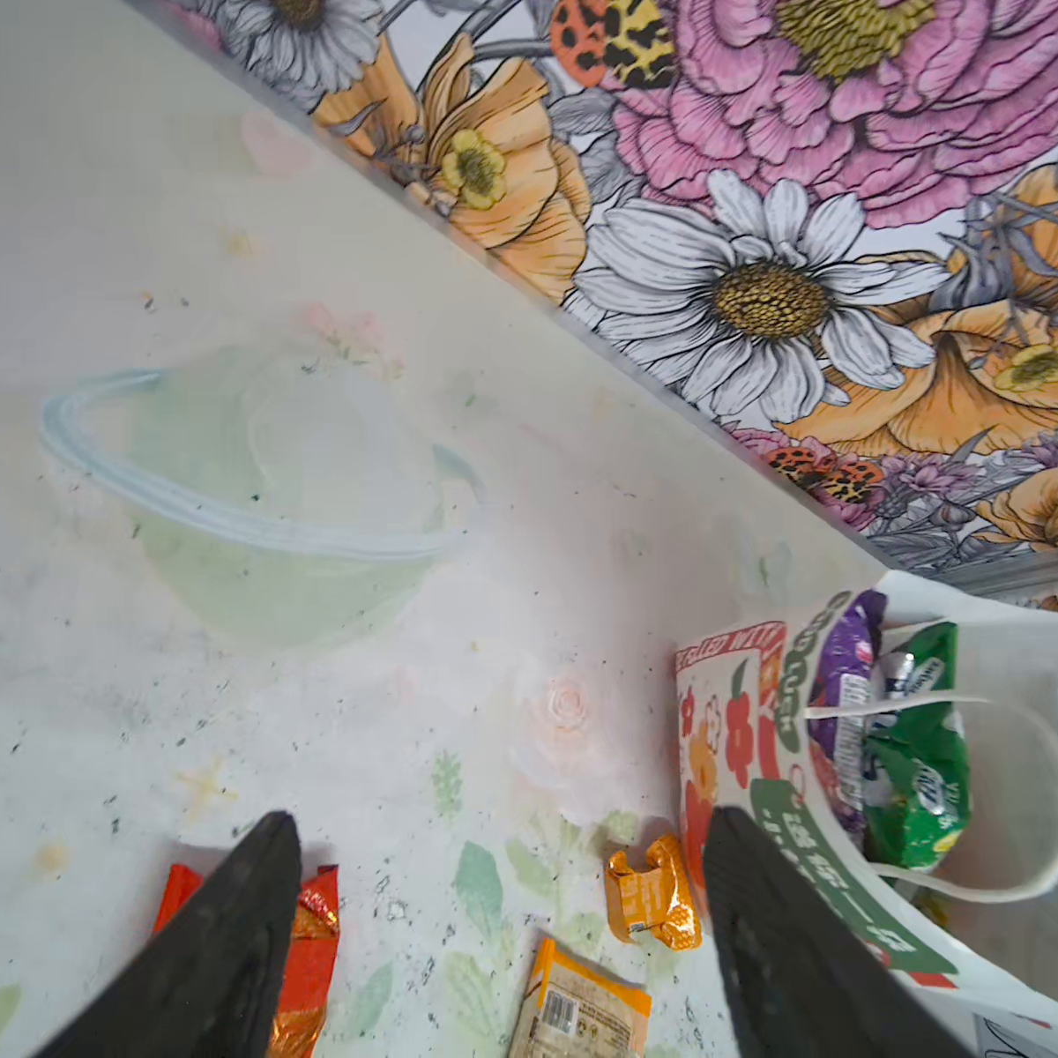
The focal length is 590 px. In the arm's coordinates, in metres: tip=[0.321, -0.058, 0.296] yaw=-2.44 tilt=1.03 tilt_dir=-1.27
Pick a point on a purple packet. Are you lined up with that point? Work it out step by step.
Purple packet: pixel (842, 685)
Going straight down, the gripper lands at: (209, 827)
Gap right in the image ≈ 0.251 m
Gap up in the image ≈ 0.057 m
Image right, in the arm's axes = (cos(yaw), sin(yaw)) = (cos(-2.44), sin(-2.44)) = (-0.764, -0.645)
Image up, in the arm's axes = (-sin(yaw), cos(yaw)) = (0.645, -0.764)
Move = gap right × image right + gap up × image up = 0.251 × (-0.764, -0.645) + 0.057 × (0.645, -0.764) = (-0.155, -0.205) m
Target = tip + move = (0.321, -0.058) + (-0.155, -0.205) = (0.166, -0.263) m
Distance to move = √((-0.155)² + (-0.205)²) = 0.257 m
Lined up (within 0.02 m)? 0.257 ≥ 0.02, so no
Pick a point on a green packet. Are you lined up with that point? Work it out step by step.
Green packet: pixel (912, 743)
Going straight down, the gripper lands at: (209, 827)
Gap right in the image ≈ 0.275 m
Gap up in the image ≈ 0.031 m
Image right, in the arm's axes = (cos(yaw), sin(yaw)) = (cos(-2.44), sin(-2.44)) = (-0.764, -0.645)
Image up, in the arm's axes = (-sin(yaw), cos(yaw)) = (0.645, -0.764)
Move = gap right × image right + gap up × image up = 0.275 × (-0.764, -0.645) + 0.031 × (0.645, -0.764) = (-0.190, -0.201) m
Target = tip + move = (0.321, -0.058) + (-0.190, -0.201) = (0.131, -0.259) m
Distance to move = √((-0.190)² + (-0.201)²) = 0.277 m
Lined up (within 0.02 m)? 0.277 ≥ 0.02, so no
